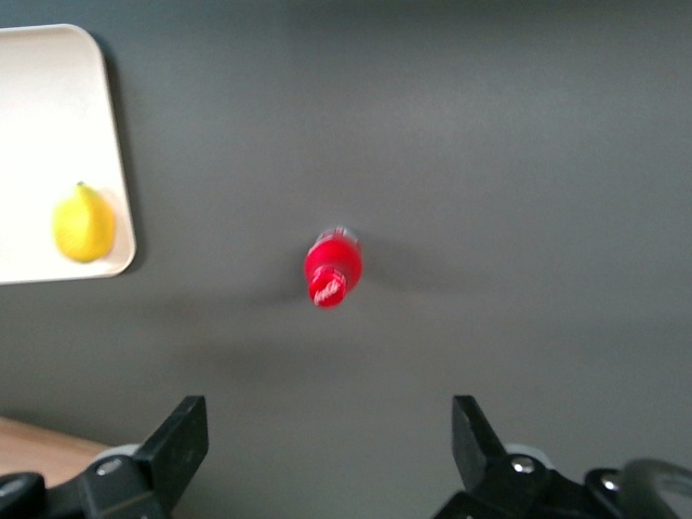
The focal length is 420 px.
**After turning the image a quarter turn counterclockwise, would the lemon sit above or below the bottle at [332, 267]?**
Below.

**If this photo were rotated 90 degrees clockwise, would the lemon end up below or above the bottle at [332, 267]?**
Above.

